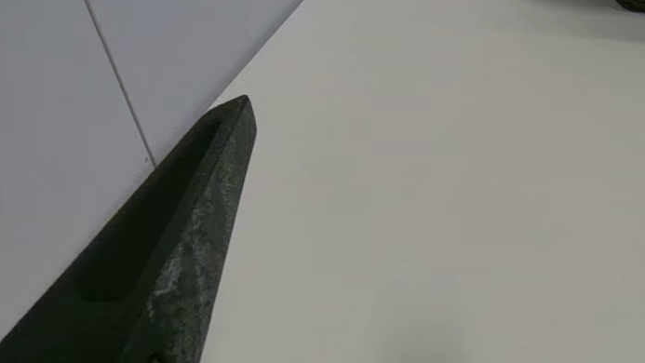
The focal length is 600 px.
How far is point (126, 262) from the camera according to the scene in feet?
0.283

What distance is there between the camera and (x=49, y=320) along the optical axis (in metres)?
0.077

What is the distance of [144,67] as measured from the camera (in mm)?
360

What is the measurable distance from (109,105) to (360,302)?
17.1 centimetres

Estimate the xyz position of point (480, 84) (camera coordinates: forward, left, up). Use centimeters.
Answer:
(39.5, -10.8, 6.6)

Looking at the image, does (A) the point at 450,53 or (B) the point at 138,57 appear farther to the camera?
(A) the point at 450,53

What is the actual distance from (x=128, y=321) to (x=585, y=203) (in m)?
0.274

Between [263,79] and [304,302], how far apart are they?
20.2 centimetres

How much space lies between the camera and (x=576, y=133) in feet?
1.117

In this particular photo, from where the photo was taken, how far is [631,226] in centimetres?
28.1

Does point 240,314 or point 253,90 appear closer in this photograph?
point 240,314

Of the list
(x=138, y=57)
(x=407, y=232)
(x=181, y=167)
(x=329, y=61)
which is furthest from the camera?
(x=329, y=61)

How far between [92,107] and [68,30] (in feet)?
0.136

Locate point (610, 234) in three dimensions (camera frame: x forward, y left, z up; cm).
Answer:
(28.0, -14.2, -2.7)

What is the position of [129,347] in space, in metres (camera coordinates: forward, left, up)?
(0.074, 0.021, -0.019)

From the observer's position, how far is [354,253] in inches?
11.79

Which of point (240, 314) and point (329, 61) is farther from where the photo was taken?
point (329, 61)

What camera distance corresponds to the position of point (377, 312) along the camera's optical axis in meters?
0.271

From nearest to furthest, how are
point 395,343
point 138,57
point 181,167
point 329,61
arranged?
point 181,167 < point 395,343 < point 138,57 < point 329,61

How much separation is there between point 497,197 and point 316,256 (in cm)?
9.9

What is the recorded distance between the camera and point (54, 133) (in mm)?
308

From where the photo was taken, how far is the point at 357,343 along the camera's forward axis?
261 mm

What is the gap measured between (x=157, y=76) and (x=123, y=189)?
6.8 cm
